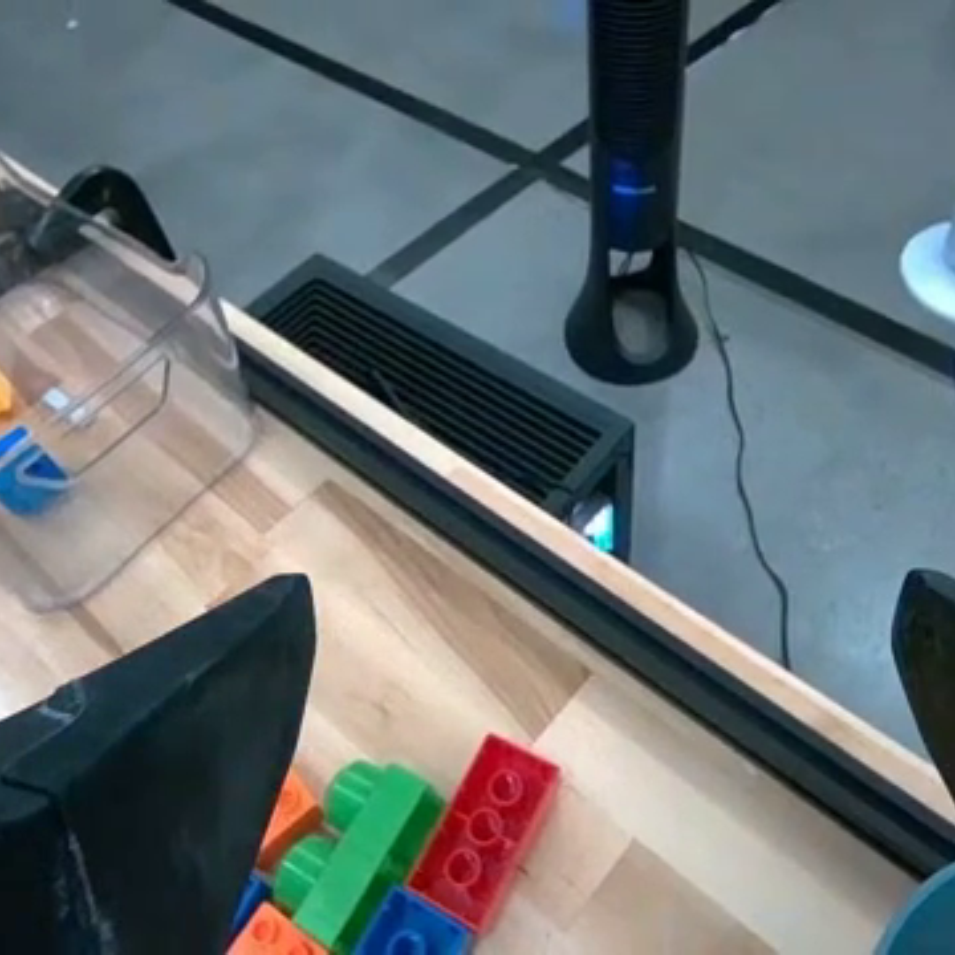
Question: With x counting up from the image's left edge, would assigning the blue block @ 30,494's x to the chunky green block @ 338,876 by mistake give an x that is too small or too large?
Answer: too small

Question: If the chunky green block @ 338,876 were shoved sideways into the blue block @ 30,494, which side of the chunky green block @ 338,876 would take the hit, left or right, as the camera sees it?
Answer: left

